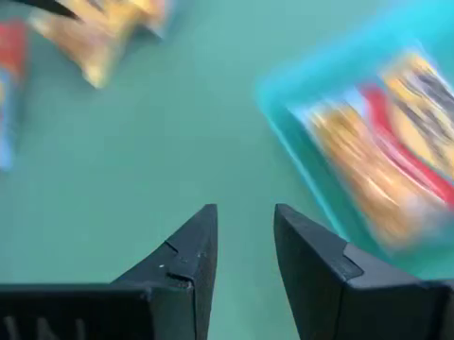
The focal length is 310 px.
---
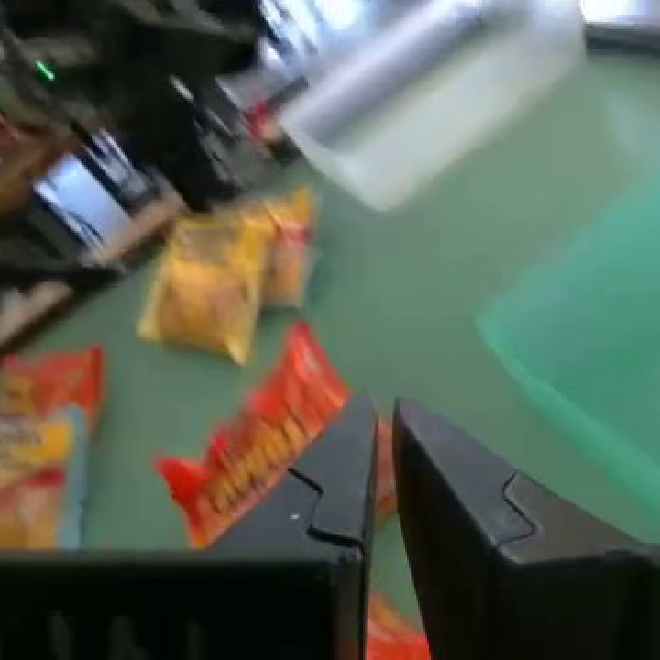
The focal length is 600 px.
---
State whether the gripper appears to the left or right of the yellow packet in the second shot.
Right
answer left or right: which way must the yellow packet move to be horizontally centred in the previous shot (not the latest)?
Left
